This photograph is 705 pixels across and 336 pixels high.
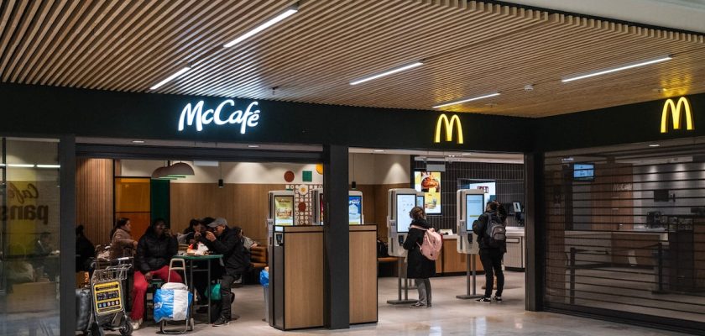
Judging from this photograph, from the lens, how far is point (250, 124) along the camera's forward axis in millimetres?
9695

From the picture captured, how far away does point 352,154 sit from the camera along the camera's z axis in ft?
59.0

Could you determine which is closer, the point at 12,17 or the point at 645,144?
the point at 12,17

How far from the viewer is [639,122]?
33.8 ft

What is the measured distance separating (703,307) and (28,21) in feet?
26.6

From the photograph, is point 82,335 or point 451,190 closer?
point 82,335

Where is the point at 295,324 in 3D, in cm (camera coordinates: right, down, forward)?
(-72, 199, 1011)

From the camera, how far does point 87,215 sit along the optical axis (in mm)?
15914

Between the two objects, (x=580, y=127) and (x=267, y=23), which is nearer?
(x=267, y=23)

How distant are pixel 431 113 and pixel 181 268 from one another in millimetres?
4010

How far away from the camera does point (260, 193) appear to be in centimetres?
1723

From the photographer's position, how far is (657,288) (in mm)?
10188

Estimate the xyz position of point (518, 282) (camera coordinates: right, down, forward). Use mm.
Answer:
(3304, 2283, 15836)

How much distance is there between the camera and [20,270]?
811 centimetres

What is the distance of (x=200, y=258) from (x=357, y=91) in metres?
3.21

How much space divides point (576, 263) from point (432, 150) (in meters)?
2.64

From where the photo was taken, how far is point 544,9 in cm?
575

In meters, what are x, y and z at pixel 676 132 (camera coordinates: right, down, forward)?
(4.01, -0.44, 9.83)

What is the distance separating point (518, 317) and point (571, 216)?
1.65m

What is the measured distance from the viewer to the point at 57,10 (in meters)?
5.37

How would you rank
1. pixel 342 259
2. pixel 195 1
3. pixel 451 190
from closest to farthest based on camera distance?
pixel 195 1
pixel 342 259
pixel 451 190

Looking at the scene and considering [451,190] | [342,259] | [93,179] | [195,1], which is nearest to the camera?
[195,1]

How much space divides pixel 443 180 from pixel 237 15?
13518mm
